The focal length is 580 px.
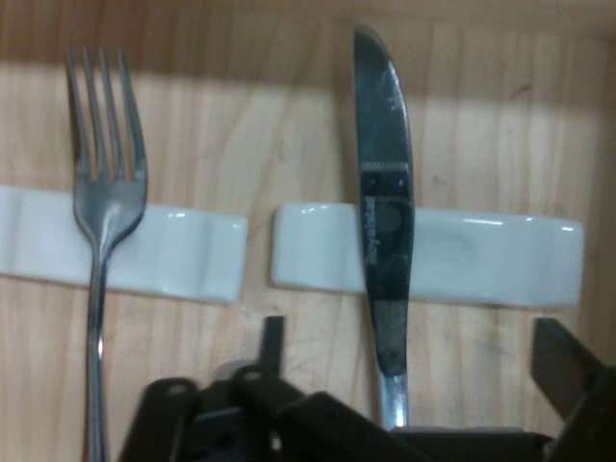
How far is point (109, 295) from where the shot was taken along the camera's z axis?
0.236 metres

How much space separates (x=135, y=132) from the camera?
23.3 centimetres

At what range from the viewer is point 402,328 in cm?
22.6

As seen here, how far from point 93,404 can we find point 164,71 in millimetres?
137

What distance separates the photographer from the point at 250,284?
234mm

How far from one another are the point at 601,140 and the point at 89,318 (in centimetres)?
21.3

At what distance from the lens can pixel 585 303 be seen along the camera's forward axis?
0.228 meters

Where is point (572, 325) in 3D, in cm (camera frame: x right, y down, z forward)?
(10.2, 3.7, 22.9)

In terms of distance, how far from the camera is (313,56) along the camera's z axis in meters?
0.232

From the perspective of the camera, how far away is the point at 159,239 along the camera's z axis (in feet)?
0.747

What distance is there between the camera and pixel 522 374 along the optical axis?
0.230m

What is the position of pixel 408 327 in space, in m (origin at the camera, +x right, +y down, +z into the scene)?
(0.040, 0.039, 0.232)

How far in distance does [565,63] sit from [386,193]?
8.6 cm

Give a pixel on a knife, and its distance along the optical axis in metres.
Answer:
[384,192], 0.224 metres

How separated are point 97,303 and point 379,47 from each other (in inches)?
5.88

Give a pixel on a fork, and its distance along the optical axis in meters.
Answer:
[104, 183], 0.227 meters
